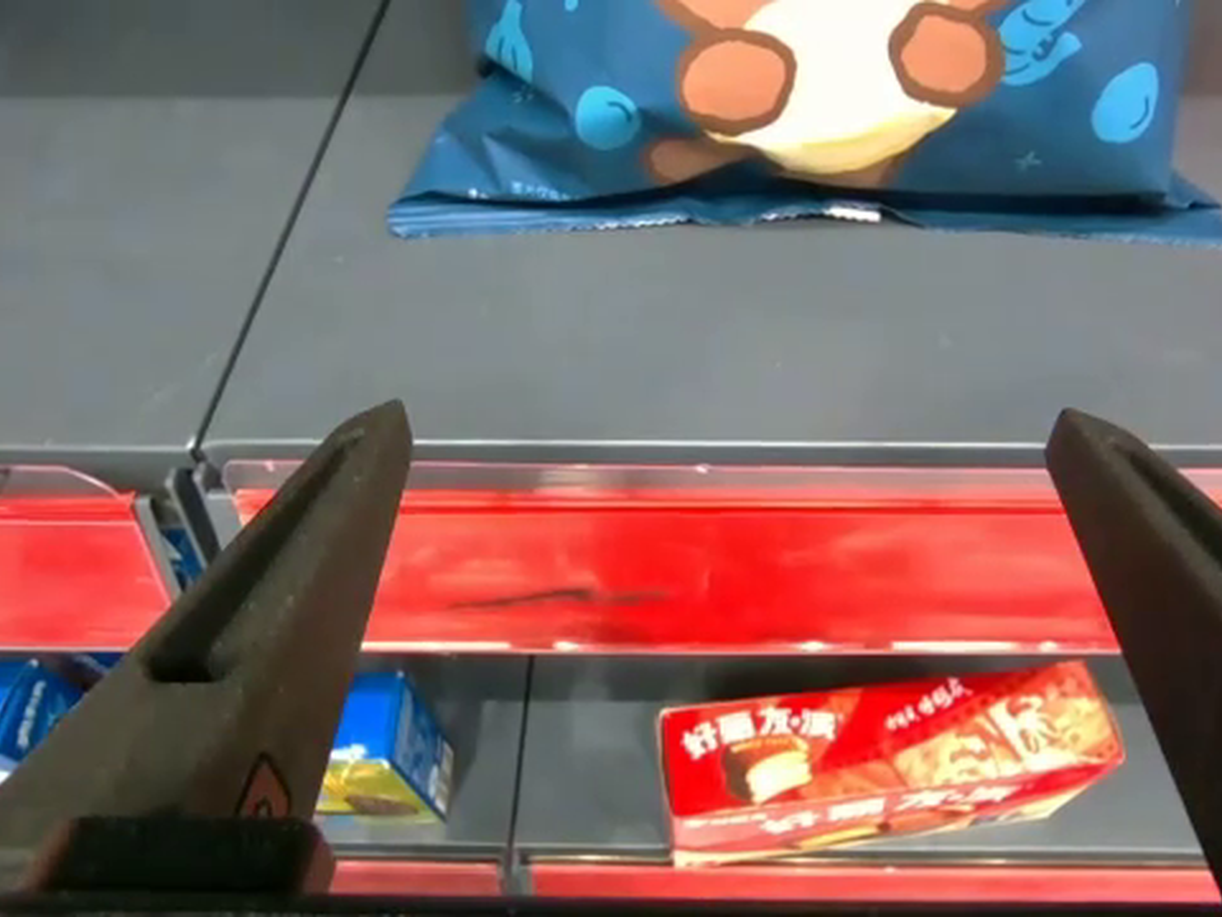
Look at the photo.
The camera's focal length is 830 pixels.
Question: Would a finger opening of 40 millimetres be too small for the red box at pixel x=884, y=750? Return a boolean.
Answer: true

Question: Relative to the red box at pixel x=884, y=750, how far left/right, up/down and forward/back is the red rail at pixel x=706, y=574, using the camera's directions? (Unit: mm)
Answer: 101 millimetres to the left, 127 millimetres up, 251 millimetres back

